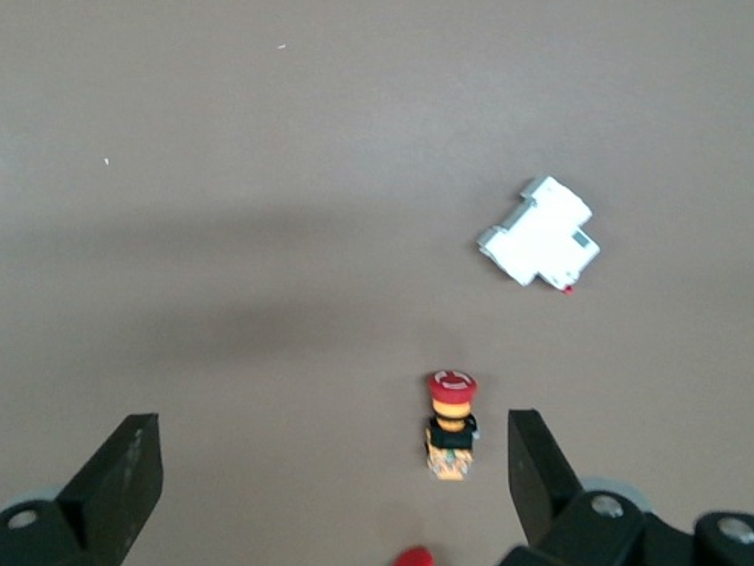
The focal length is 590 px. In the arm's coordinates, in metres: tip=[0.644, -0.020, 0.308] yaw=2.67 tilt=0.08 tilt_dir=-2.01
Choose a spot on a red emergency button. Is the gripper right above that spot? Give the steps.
Red emergency button: pixel (452, 386)
Where the gripper would land: (357, 265)
Gap right in the image ~ 0.072 m
Gap up in the image ~ -0.091 m
Image right, in the arm's axes = (cos(yaw), sin(yaw)) = (cos(2.67), sin(2.67)) = (-0.891, 0.454)
Image up, in the arm's axes = (-sin(yaw), cos(yaw)) = (-0.454, -0.891)
Move = gap right * image right + gap up * image up = 0.072 * (-0.891, 0.454) + (-0.091) * (-0.454, -0.891) = (-0.023, 0.114) m
Goal = tip + move = (0.644, -0.020) + (-0.023, 0.114) = (0.621, 0.094) m
Length of the move = sqrt((-0.023)**2 + 0.114**2) = 0.116 m
Lined up (within 0.02 m)? 0.116 >= 0.02, so no
